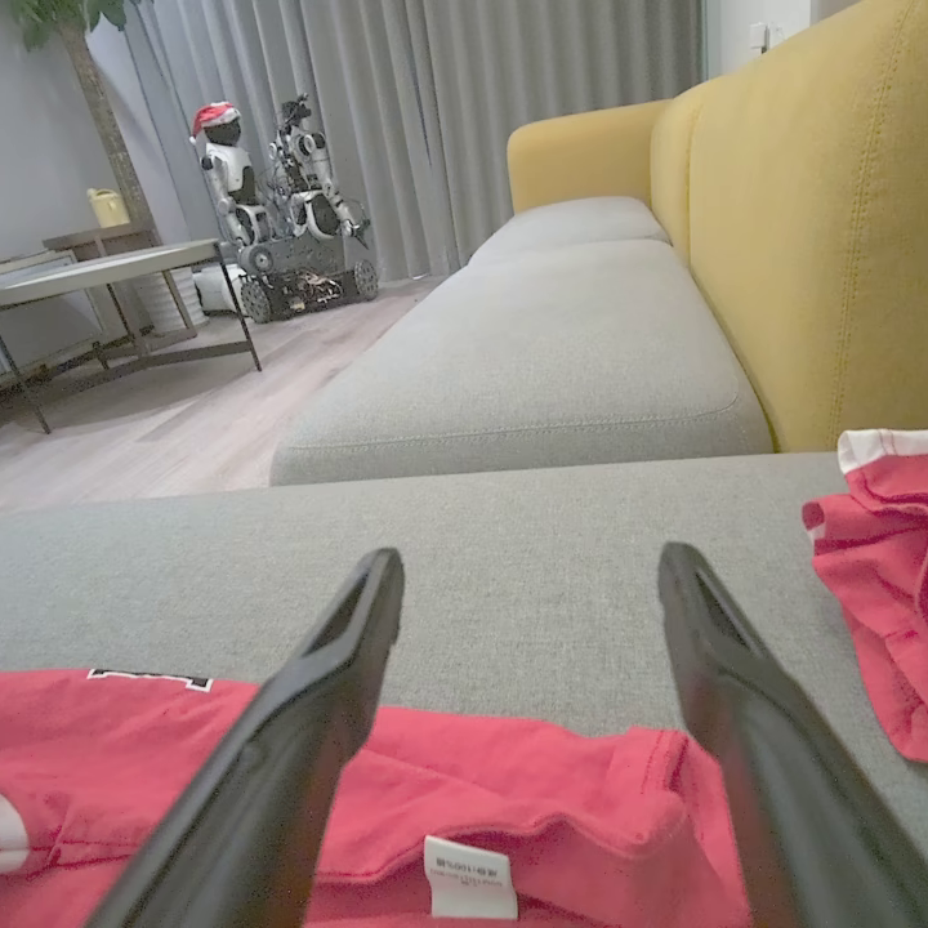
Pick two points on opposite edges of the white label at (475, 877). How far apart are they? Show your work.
Actual span ≈ 2.6 cm
Edges: (427, 876), (511, 879)
Apparent span = sqrt((511 - 427)^2 + (879 - 876)^2) = 84 px
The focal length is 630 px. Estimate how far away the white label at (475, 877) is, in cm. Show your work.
Depth = focal length * actual span / apparent span = 630 * 2.6 / 84 = 19.5 cm
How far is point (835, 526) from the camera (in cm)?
26.2
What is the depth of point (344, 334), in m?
2.743
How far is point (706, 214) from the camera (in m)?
1.140
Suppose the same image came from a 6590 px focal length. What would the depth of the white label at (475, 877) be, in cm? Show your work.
Depth = focal length * actual span / apparent span = 6590 * 2.6 / 84 = 204.0 cm
